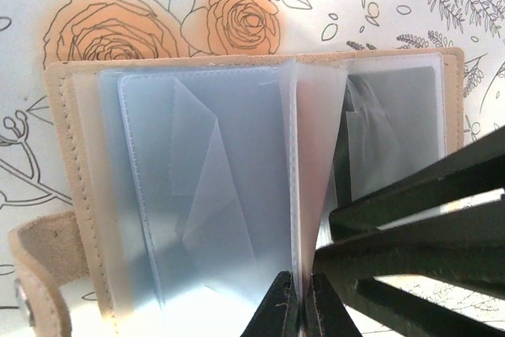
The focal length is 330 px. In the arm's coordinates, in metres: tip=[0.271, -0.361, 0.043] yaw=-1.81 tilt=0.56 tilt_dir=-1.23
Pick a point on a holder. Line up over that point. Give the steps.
Holder: pixel (62, 140)
Going straight down, the gripper lands at: (276, 264)
Gap right in the picture ~ -0.059 m
Gap up in the picture ~ 0.043 m
Picture right, in the arm's axes = (cos(yaw), sin(yaw)) = (cos(-1.81), sin(-1.81)) = (-0.237, -0.972)
Picture up, in the arm's axes = (-sin(yaw), cos(yaw)) = (0.972, -0.237)
Move = gap right * picture right + gap up * picture up = -0.059 * (-0.237, -0.972) + 0.043 * (0.972, -0.237) = (0.056, 0.047) m
Target = tip + move = (0.271, -0.361) + (0.056, 0.047) = (0.327, -0.314) m
Length of the move = sqrt(0.056**2 + 0.047**2) = 0.073 m
Lined up to begin with (within 0.02 m)? 0.073 >= 0.02, so no
